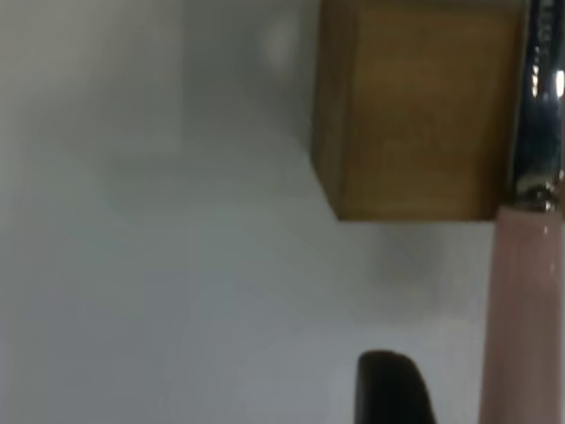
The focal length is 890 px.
Report the point-to-point distance between the spot at pixel <15, 164> and the spot at pixel <58, 379>. (in centimeters) Tell me briefly. -> It comes to 4.5 cm.
how about the spot at pixel <15, 164>, is it farther than 8.8 cm from the camera -> yes
Depth estimate for the spot at pixel <368, 381>, please. (in centimeters) Tell me briefly. -> Around 11.3 cm.
Under 30 cm from the camera, the spot at pixel <58, 379>? -> yes
30 cm — is the spot at pixel <156, 211> closer than that to the camera? -> yes
Please identify which of the spot at pixel <273, 372> and the spot at pixel <536, 259> is nearest the camera. Tell me briefly. -> The spot at pixel <536, 259> is nearer.
How far is the spot at pixel <337, 418> from where the picture was taken? (in centimeters) Tell me briefly. -> It's 18.5 cm away.
